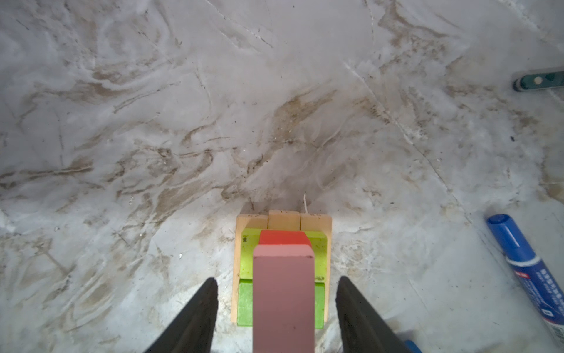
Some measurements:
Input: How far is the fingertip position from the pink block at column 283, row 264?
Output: ~1.3 cm
